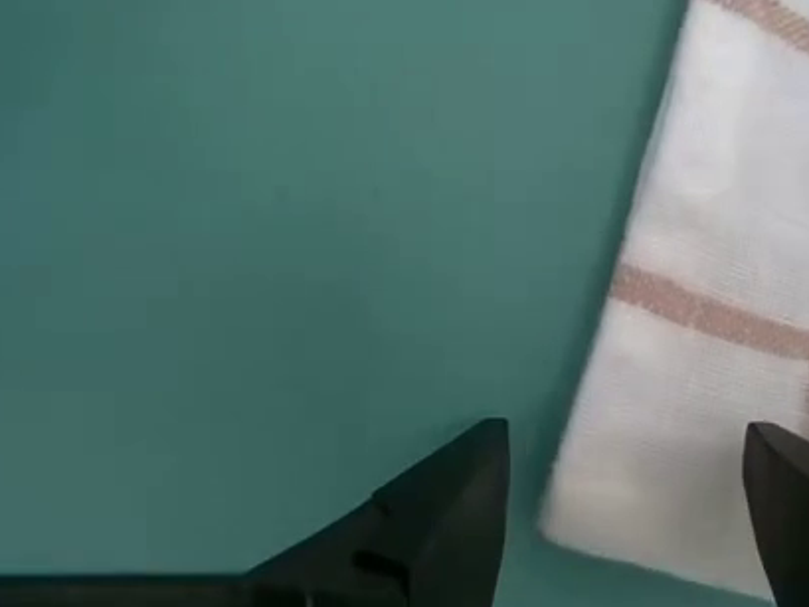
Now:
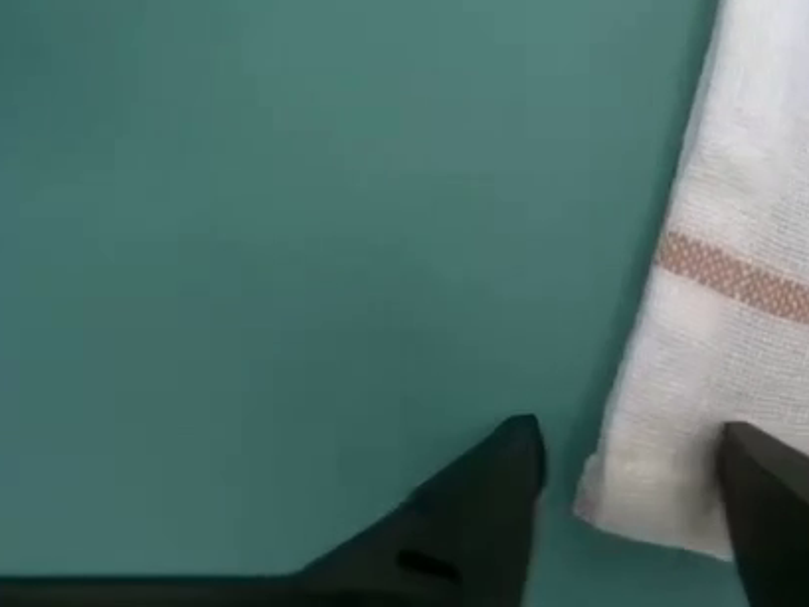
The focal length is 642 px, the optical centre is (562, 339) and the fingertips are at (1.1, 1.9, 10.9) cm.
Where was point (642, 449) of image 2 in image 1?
[600, 467]
